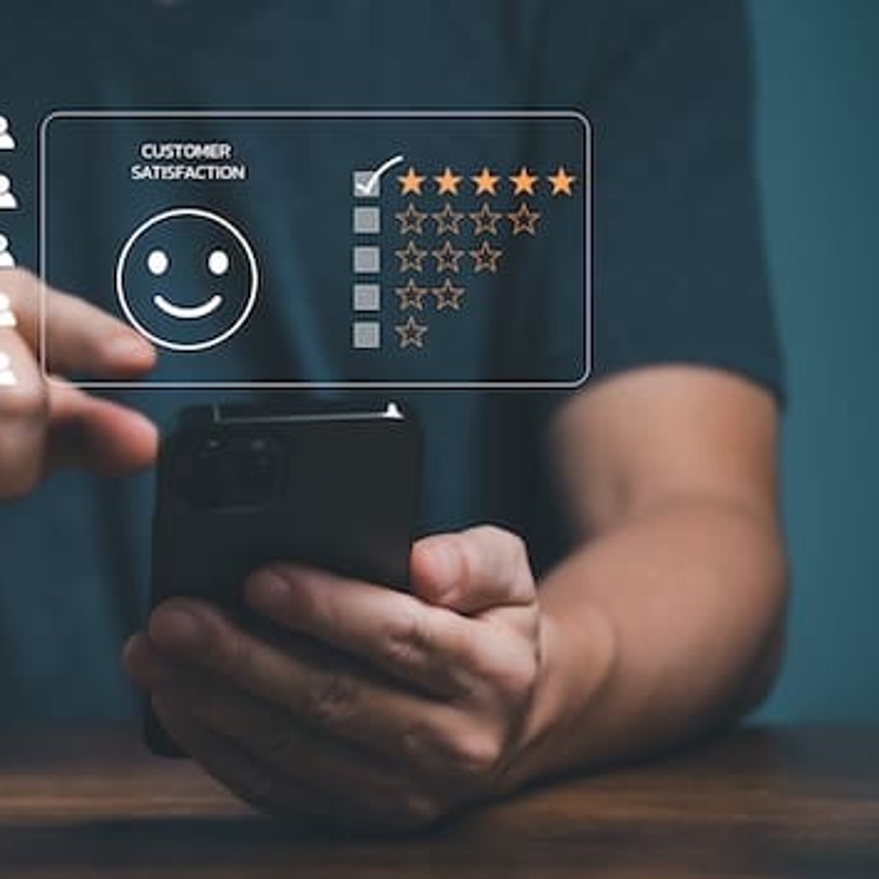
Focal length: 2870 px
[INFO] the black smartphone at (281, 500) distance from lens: 81 cm
